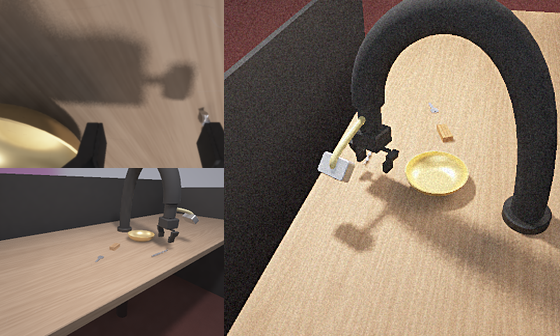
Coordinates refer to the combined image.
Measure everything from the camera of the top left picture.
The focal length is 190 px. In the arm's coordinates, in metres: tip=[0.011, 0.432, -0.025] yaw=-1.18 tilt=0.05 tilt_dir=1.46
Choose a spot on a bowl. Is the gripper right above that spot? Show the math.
Bowl: pixel (8, 144)
Going straight down, the gripper lands at: (151, 93)
Error right in the picture ≈ -0.149 m
Error up in the picture ≈ -0.079 m
Picture right, in the arm's axes = (cos(yaw), sin(yaw)) = (cos(-1.18), sin(-1.18)) = (0.381, -0.925)
Picture up, in the arm's axes = (-sin(yaw), cos(yaw)) = (0.925, 0.381)
Move = error right · picture right + error up · picture up = -0.149 · (0.381, -0.925) + (-0.079) · (0.925, 0.381) = (-0.130, 0.108) m
New position = tip + move = (0.011, 0.432) + (-0.130, 0.108) = (-0.119, 0.540) m
Distance to move = √((-0.130)² + 0.108²) = 0.169 m
Lined up (within 0.02 m)? 0.169 ≥ 0.02, so no
